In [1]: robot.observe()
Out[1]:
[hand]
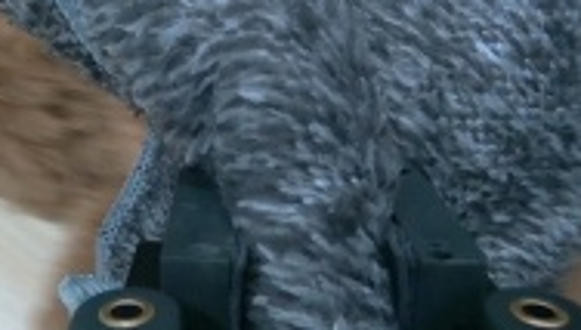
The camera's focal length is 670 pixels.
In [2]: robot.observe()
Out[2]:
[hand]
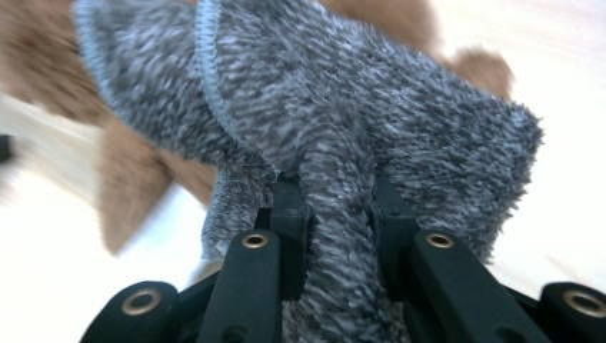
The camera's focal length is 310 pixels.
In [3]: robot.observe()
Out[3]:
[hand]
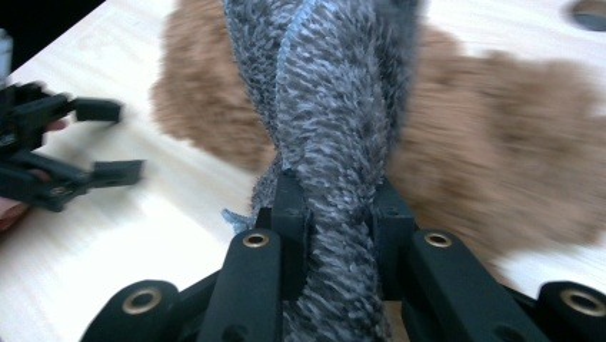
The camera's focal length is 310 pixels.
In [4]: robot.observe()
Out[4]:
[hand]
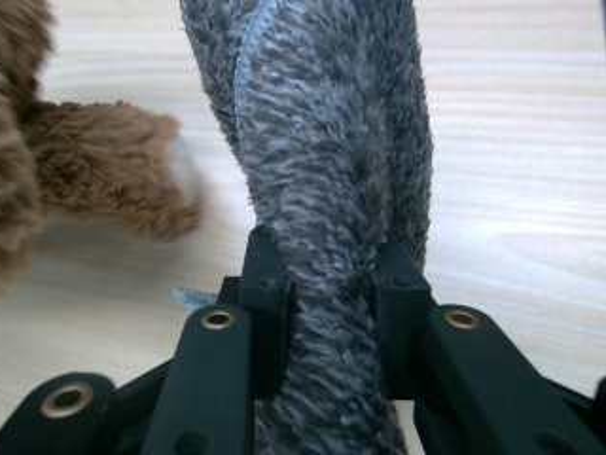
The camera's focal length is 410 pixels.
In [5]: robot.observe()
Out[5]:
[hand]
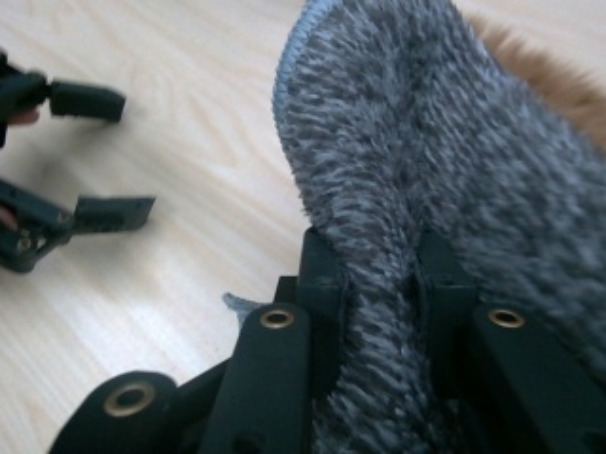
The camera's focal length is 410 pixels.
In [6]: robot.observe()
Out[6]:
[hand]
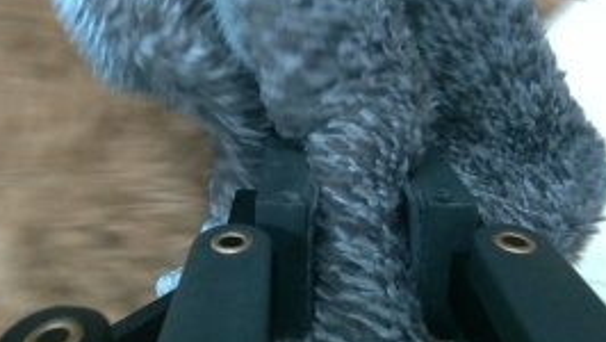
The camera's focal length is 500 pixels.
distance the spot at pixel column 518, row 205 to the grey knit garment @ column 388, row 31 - 4.4 centimeters.
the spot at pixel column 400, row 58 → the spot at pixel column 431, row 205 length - 2.8 centimeters.
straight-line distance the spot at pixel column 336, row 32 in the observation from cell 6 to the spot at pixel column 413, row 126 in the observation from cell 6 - 2.2 centimeters.
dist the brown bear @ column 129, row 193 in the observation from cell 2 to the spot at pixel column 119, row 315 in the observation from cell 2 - 11.4 centimeters.
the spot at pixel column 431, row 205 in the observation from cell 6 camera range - 7.5 centimeters.
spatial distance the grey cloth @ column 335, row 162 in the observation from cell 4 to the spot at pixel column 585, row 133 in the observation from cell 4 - 20.2 centimeters.
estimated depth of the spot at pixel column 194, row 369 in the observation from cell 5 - 21.7 centimeters.
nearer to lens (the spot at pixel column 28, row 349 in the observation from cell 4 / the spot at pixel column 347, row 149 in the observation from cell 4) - The spot at pixel column 347, row 149 in the observation from cell 4.
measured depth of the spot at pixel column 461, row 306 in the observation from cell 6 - 7.6 centimeters.
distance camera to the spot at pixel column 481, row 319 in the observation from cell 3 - 4.9 centimeters.
